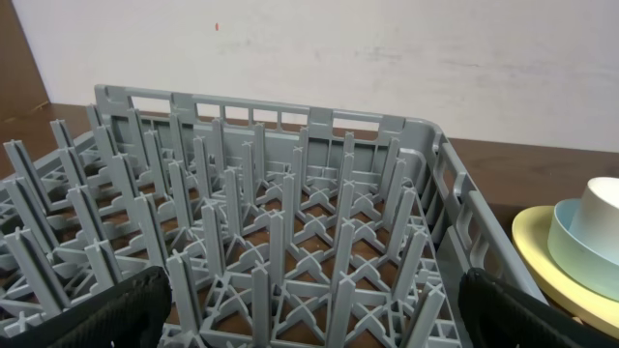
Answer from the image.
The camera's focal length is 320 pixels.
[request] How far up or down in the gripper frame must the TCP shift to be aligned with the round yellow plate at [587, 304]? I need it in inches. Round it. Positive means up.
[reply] -6
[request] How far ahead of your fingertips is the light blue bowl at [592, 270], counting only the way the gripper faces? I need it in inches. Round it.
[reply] 6
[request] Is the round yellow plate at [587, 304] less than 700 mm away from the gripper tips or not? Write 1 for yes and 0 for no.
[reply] 1
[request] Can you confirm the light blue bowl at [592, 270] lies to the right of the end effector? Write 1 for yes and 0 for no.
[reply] 1
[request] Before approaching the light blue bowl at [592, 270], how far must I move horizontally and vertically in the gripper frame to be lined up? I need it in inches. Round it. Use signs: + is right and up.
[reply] 10, -5
